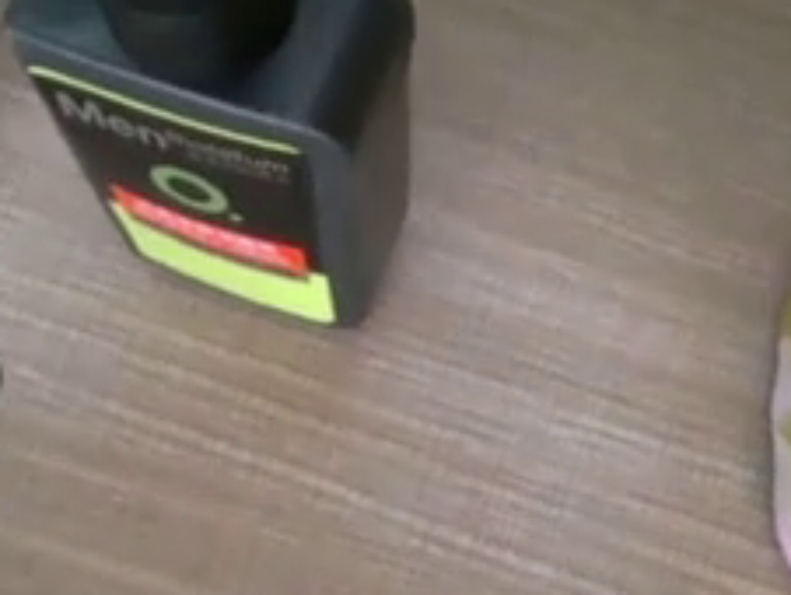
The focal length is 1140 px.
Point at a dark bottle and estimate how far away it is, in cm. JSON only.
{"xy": [211, 29], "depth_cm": 15.9}
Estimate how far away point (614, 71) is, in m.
0.267
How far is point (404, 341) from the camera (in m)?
0.259
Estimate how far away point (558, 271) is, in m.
0.258
